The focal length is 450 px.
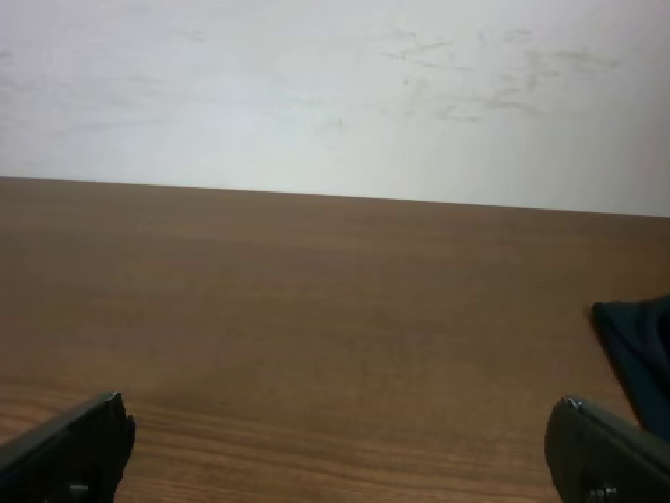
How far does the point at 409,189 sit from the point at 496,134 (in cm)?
12.9

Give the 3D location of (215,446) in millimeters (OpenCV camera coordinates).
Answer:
(-75, 122, 285)

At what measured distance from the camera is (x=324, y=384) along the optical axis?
0.331 m

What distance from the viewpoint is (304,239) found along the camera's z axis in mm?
523

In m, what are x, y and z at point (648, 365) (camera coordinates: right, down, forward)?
(0.235, 0.085, 0.335)

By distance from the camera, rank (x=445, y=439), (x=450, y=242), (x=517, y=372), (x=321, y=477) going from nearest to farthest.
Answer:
(x=321, y=477) < (x=445, y=439) < (x=517, y=372) < (x=450, y=242)

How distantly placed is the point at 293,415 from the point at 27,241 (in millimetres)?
403

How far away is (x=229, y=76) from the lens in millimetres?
573

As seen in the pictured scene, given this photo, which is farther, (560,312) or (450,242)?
(450,242)

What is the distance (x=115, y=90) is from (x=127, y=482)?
20.17 inches

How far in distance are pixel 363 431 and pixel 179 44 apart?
0.507 meters

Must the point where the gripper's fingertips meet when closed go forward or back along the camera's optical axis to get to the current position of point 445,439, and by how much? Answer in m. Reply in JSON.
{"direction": "forward", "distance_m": 0.195}

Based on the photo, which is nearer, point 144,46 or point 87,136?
point 144,46

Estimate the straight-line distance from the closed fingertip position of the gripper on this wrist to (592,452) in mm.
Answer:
48

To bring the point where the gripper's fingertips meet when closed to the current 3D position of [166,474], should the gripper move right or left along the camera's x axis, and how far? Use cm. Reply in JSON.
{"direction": "left", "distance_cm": 10.0}

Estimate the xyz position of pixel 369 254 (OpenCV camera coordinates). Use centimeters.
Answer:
(3.7, 0.4, 49.6)

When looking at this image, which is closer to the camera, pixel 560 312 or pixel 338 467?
pixel 338 467

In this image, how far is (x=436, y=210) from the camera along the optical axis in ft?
1.959

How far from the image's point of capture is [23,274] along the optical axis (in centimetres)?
45.4

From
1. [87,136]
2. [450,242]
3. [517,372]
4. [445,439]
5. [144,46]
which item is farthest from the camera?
[87,136]

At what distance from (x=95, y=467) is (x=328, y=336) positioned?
0.300m

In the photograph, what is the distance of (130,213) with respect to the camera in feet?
1.899

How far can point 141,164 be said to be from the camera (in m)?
0.644

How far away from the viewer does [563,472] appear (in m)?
0.089

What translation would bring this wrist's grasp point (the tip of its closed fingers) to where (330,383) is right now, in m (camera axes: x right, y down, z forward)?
(-0.004, 0.062, 0.236)

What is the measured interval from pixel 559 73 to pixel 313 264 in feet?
1.198

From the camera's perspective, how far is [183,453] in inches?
11.04
